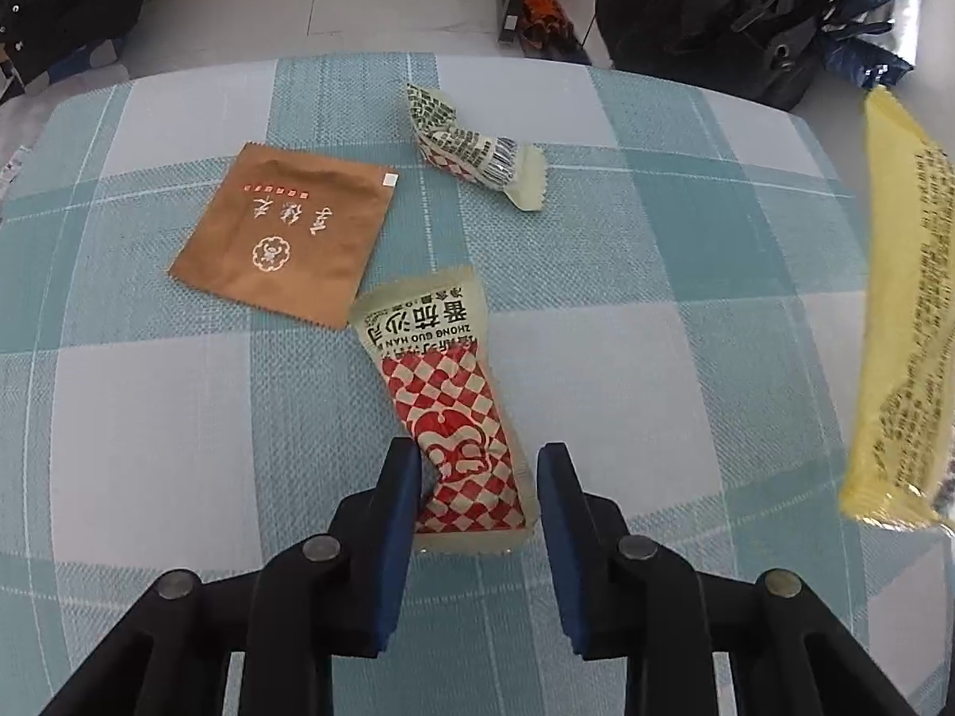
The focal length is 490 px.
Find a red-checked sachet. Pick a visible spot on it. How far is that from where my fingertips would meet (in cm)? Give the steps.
Where the fingertips would meet: at (473, 464), depth ≈ 13.1 cm
Red-checked sachet: at (453, 423), depth ≈ 12.1 cm
Forward = object depth − fingertip depth = 12.1 − 13.1 = -1.0 cm
Right of the fingertips ≈ -0.5 cm
Down from the fingertips ≈ -1.3 cm
Straight-line distance = √(forward² + right² + down²) = √((-1.0)² + (-0.5)² + (-1.3)²) = 1.7 cm
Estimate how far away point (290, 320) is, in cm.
14.3
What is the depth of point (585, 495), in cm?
9.6
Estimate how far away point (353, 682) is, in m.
0.107
